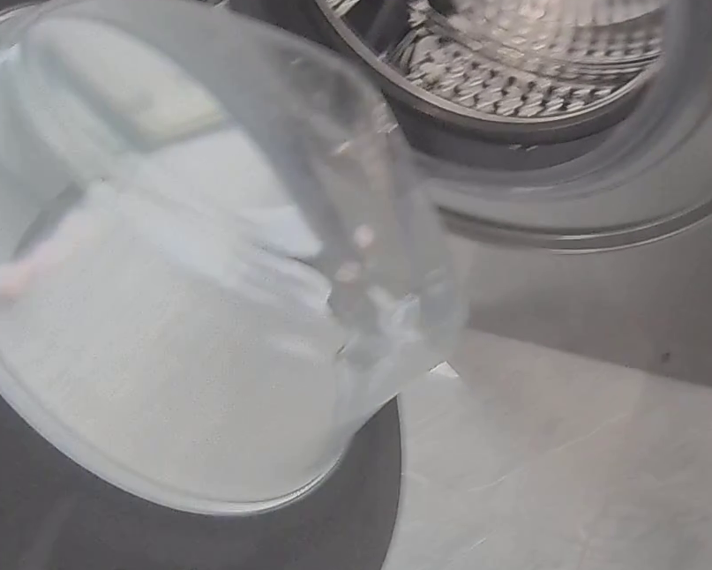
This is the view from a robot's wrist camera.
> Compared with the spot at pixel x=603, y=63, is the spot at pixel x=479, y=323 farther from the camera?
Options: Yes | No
Yes
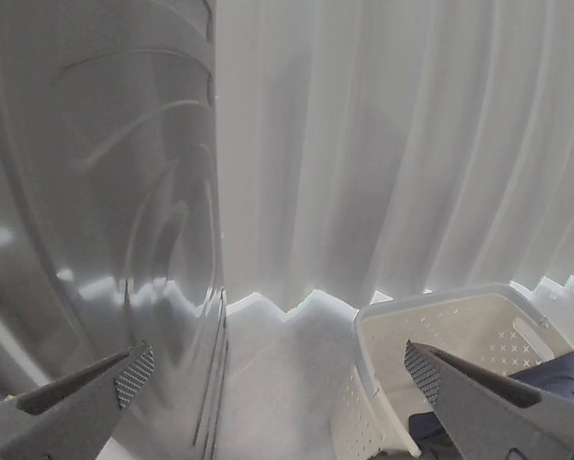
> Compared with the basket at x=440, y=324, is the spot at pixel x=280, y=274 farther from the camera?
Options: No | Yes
Yes
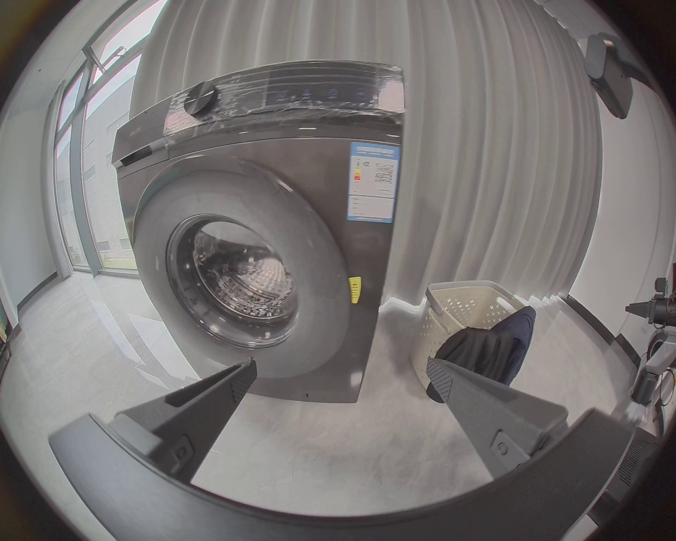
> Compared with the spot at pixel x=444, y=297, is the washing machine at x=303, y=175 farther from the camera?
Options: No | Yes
No
